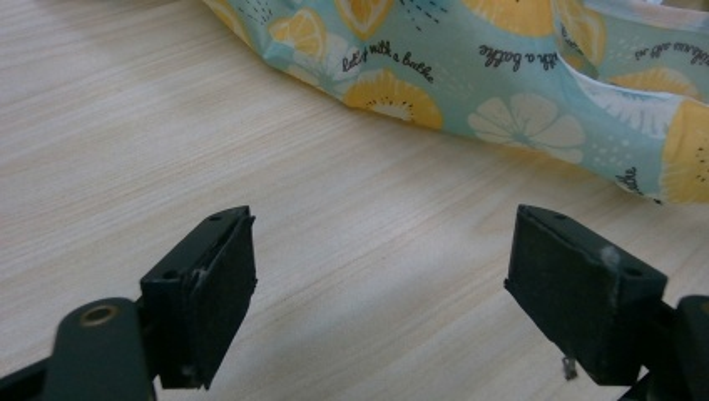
**What's the z-distance of pixel 500,269 from the camera?**
13.3 cm

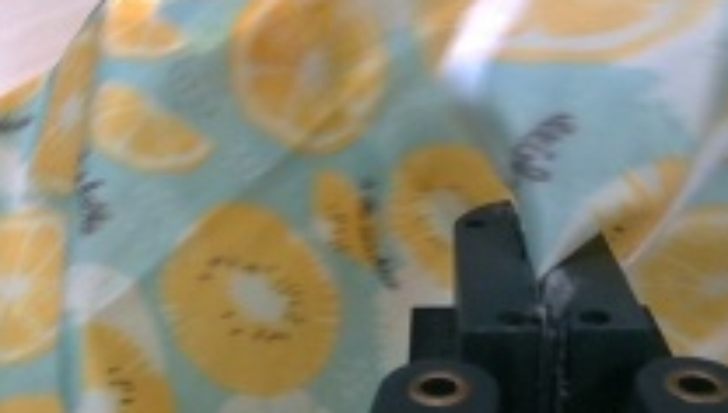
**What's the z-distance of pixel 162,215 from the camera?**
19.8 cm

